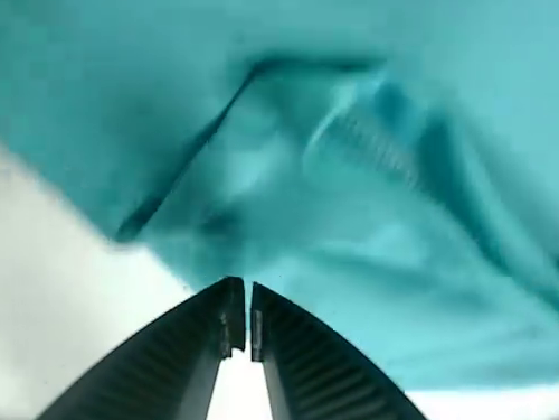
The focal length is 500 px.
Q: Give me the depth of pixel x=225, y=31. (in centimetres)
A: roughly 12 cm
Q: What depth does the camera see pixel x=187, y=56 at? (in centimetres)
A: roughly 13 cm
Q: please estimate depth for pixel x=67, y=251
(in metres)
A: roughly 0.17 m
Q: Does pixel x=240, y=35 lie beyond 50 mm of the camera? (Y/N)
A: Y
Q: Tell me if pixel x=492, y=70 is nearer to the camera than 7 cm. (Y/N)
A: N
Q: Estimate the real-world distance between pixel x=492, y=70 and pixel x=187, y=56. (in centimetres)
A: roughly 7 cm
